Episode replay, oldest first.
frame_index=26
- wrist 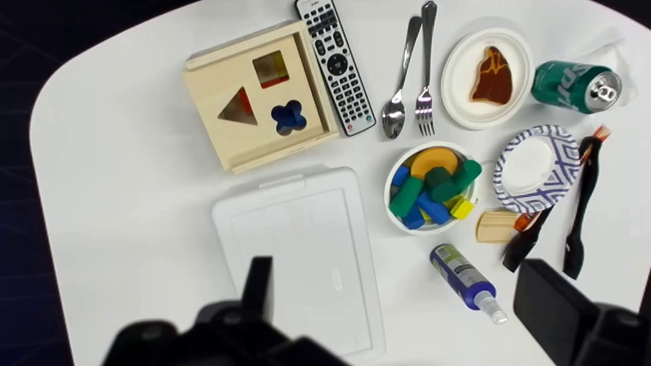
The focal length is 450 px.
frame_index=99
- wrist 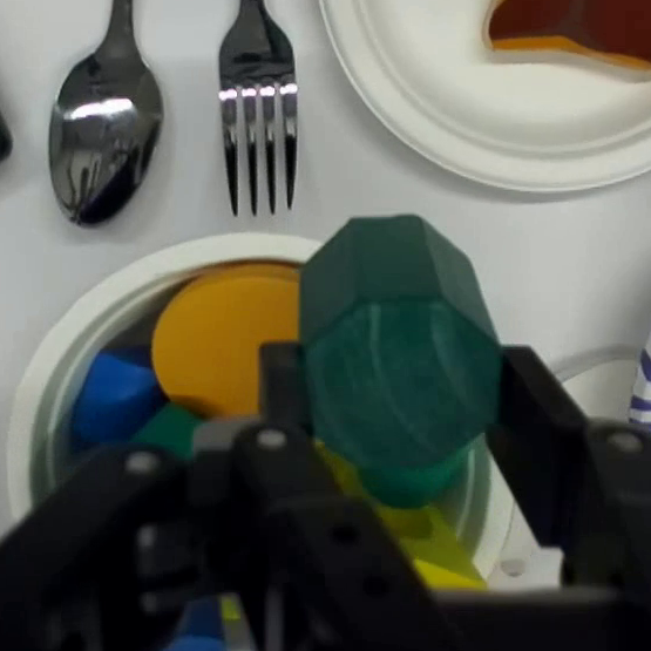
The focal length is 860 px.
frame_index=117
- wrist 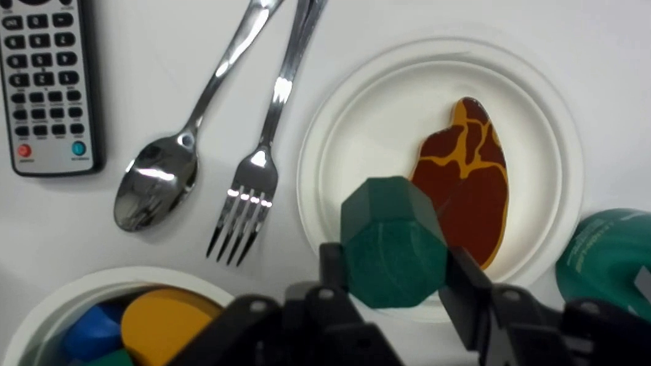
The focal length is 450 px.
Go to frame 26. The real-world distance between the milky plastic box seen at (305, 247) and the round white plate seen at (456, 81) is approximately 34.4 centimeters.
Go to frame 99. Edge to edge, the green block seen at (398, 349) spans 3.5 centimeters.
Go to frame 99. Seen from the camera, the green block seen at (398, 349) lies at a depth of 15.4 centimeters.
